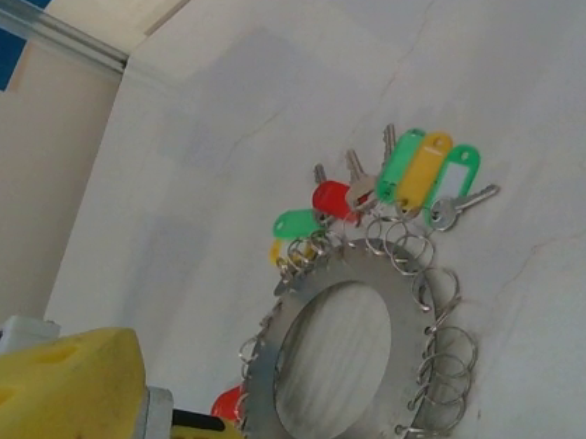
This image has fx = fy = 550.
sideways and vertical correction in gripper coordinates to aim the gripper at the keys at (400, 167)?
1.7 cm to the right, 7.9 cm down.
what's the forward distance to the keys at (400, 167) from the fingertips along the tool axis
Roughly 21.9 cm.
